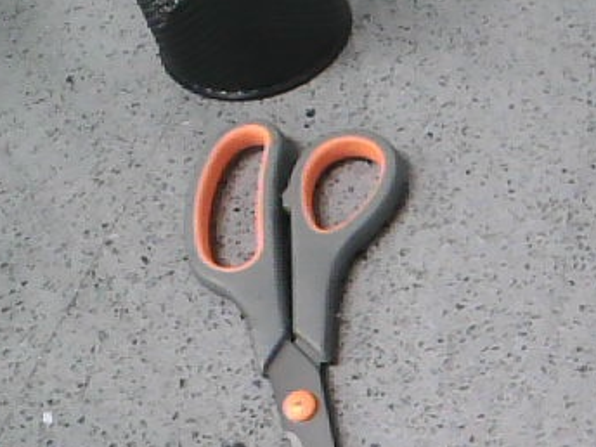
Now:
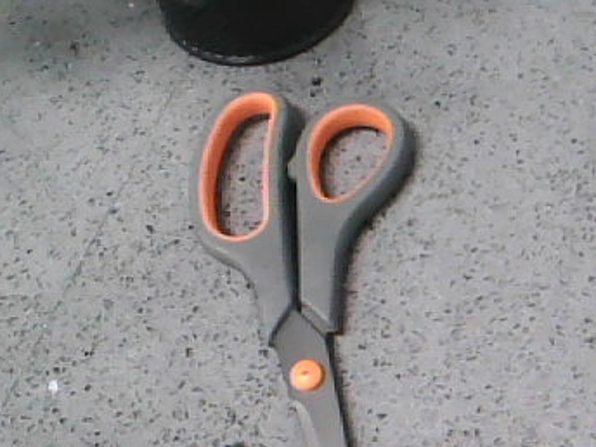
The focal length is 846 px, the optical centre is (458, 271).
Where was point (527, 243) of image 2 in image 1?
[519, 272]
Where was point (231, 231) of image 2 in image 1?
[225, 262]
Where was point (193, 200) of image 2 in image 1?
[187, 231]
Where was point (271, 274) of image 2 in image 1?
[264, 305]
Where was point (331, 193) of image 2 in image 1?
[325, 223]
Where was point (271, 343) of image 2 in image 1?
[264, 374]
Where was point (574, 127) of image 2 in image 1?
[564, 157]
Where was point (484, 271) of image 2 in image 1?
[476, 300]
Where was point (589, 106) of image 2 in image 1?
[579, 136]
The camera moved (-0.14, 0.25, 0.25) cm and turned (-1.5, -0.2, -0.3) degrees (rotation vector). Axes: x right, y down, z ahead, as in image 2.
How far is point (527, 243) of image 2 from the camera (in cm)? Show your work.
In image 1: (519, 272)
Lens distortion: small
Without the rotation = (519, 272) rotated by (1.5, 0.2, 0.3) degrees = (522, 250)
Disparity in y = 250 - 243 = 7 px, too small to triangulate
Estimated depth ≈ 28.5 cm
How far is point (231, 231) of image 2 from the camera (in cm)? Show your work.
In image 1: (225, 262)
Lens distortion: small
Without the rotation = (225, 262) rotated by (1.5, 0.2, 0.3) degrees = (228, 239)
Disparity in y = 239 - 231 = 8 px, too small to triangulate
Estimated depth ≈ 30.0 cm
